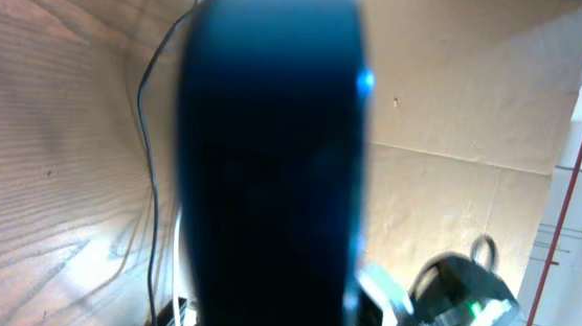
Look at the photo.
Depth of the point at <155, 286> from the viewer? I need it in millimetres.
522 millimetres.
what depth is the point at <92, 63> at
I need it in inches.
11.7 inches.
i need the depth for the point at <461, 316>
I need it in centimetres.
27.9 centimetres.
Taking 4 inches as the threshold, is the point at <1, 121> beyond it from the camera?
Yes.
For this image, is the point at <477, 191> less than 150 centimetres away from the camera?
Yes.
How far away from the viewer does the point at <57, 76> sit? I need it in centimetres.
26.0 centimetres.
